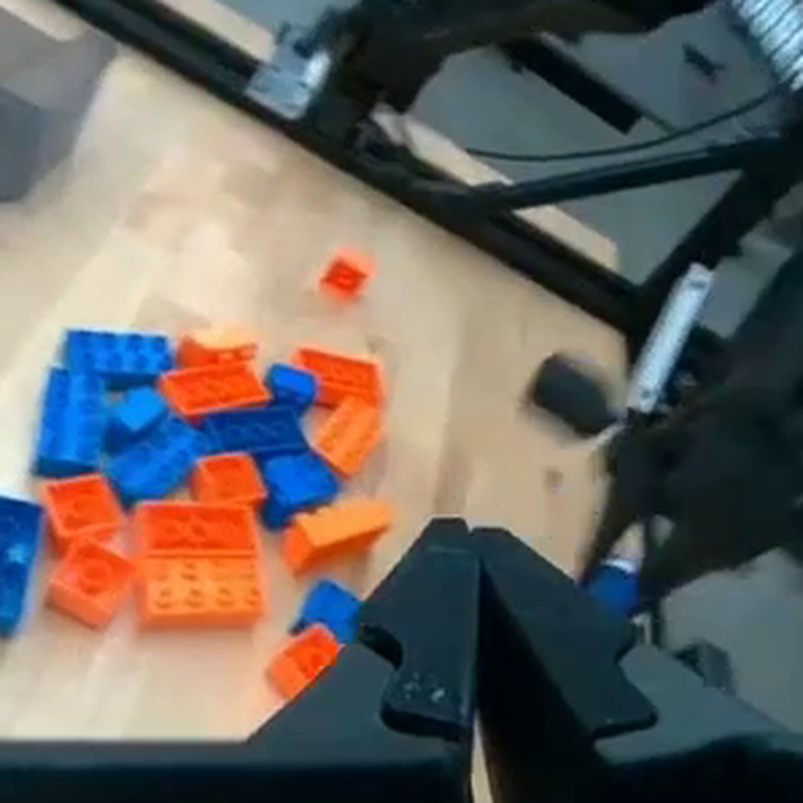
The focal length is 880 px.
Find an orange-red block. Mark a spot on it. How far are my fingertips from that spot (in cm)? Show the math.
Where the fingertips would meet: pixel (468, 578), depth ≈ 11.0 cm
Orange-red block: pixel (330, 534), depth ≈ 50.8 cm
Ahead = object depth - fingertip depth = 50.8 - 11.0 = 39.8 cm
Right of the fingertips ≈ -4.3 cm
Down from the fingertips ≈ 4.4 cm
Distance = sqrt(ahead^2 + right^2 + down^2) = sqrt(39.8^2 + (-4.3)^2 + 4.4^2) = 40.3 cm
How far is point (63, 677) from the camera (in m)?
0.411
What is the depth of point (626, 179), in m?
0.815
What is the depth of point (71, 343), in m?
0.515
